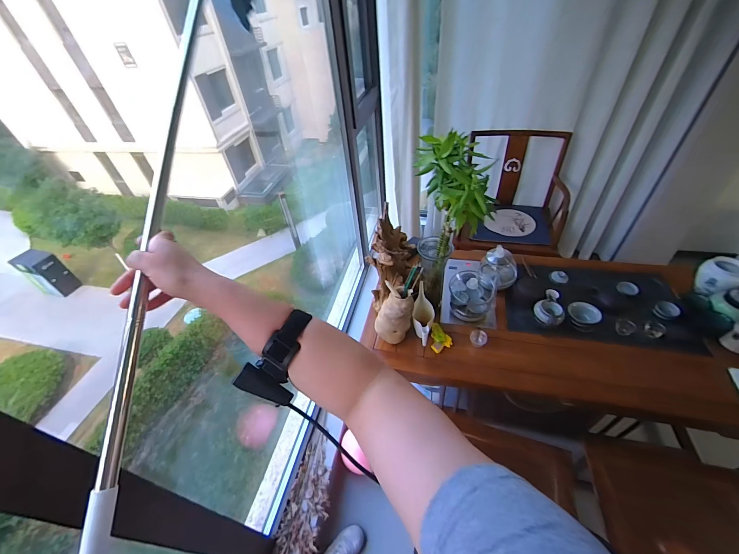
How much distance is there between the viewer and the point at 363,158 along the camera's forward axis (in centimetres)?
229.5

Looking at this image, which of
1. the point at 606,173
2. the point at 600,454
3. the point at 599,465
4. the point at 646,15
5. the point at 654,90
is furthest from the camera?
the point at 606,173

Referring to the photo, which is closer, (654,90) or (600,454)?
(600,454)

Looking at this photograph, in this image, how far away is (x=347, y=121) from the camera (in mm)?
1506

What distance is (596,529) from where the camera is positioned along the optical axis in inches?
41.28

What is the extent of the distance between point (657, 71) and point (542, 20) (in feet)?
1.93

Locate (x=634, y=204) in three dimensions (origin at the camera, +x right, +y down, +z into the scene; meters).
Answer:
(1.455, -0.400, 1.706)

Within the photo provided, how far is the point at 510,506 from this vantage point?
0.690ft

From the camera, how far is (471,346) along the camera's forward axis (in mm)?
1038

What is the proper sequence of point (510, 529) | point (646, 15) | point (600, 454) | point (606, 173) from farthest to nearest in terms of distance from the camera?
point (606, 173) > point (646, 15) > point (600, 454) > point (510, 529)

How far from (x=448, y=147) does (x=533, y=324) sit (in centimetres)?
70.5

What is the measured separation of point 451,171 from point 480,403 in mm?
1102

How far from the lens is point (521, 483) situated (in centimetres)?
23.2

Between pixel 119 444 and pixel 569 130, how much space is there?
2059 mm

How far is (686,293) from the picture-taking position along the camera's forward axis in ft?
3.55

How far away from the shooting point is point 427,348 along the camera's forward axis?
1057 mm

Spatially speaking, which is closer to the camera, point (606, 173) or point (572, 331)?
point (572, 331)

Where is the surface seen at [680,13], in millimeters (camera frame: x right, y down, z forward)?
(1347, -1141, 1343)

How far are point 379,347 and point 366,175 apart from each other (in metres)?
1.66

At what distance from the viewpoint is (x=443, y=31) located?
154.1 centimetres

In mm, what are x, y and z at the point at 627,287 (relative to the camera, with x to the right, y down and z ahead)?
(916, 37, 1101)

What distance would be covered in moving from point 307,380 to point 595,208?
2.12m

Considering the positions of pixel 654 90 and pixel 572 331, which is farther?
pixel 654 90
